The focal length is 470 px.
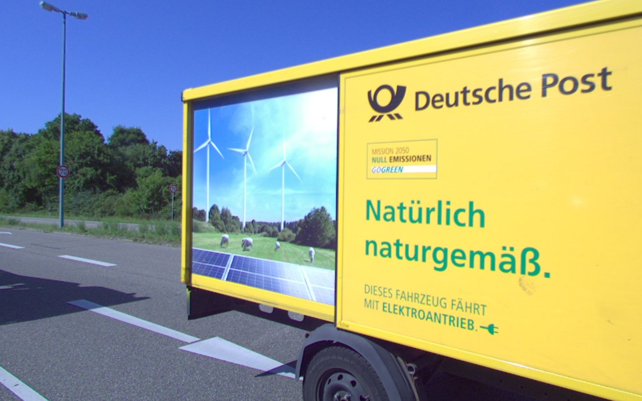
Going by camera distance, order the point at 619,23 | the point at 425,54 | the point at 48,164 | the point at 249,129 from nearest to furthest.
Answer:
1. the point at 619,23
2. the point at 425,54
3. the point at 249,129
4. the point at 48,164

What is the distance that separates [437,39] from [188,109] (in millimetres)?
1987

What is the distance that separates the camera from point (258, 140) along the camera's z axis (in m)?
3.12

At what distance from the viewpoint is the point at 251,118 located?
315 cm

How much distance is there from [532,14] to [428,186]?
0.83 metres

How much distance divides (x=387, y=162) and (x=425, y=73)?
47cm

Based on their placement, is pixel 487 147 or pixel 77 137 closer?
pixel 487 147

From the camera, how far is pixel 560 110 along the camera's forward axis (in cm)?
196

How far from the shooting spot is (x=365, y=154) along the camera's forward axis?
2562 millimetres

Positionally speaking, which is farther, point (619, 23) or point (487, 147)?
point (487, 147)

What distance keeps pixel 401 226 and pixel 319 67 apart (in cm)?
100

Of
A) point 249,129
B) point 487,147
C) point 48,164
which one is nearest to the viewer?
point 487,147

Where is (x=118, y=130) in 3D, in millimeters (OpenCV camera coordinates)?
(-29570, -9867, 67522)

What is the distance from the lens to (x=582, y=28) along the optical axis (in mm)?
1893

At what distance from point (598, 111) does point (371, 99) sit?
3.41 ft

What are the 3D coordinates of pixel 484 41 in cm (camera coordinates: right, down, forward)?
(71, -68, 211)

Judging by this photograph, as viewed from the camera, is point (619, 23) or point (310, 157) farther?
point (310, 157)

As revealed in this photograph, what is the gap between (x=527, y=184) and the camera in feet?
6.73

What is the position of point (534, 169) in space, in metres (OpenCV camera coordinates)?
(0.89, -0.13, 2.04)

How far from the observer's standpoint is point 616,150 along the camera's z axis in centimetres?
184

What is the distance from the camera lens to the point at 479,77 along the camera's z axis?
2140 mm

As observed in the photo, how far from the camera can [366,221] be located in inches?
99.5

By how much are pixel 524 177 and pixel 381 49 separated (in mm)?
935
